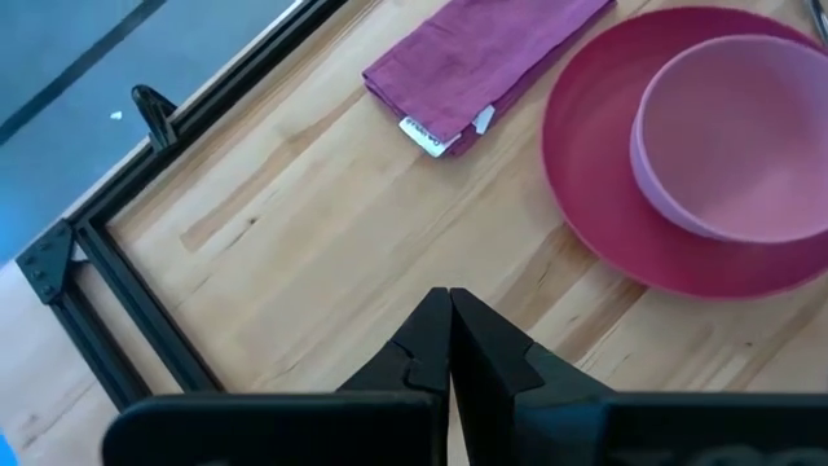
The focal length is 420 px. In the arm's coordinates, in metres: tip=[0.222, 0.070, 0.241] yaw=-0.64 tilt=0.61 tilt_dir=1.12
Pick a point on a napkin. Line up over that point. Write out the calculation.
Napkin: pixel (458, 70)
Where the gripper would land: (468, 331)
Error right in the picture ≈ -0.002 m
Error up in the picture ≈ 0.244 m
Picture right, in the arm's axes = (cos(yaw), sin(yaw)) = (cos(-0.64), sin(-0.64)) = (0.802, -0.597)
Picture up, in the arm's axes = (-sin(yaw), cos(yaw)) = (0.597, 0.802)
Move = error right * picture right + error up * picture up = -0.002 * (0.802, -0.597) + 0.244 * (0.597, 0.802) = (0.144, 0.197) m
Goal = tip + move = (0.222, 0.070) + (0.144, 0.197) = (0.366, 0.267) m
Distance to move = sqrt(0.144^2 + 0.197^2) = 0.244 m
Lined up before moving (within 0.02 m)? 0.244 >= 0.02, so no
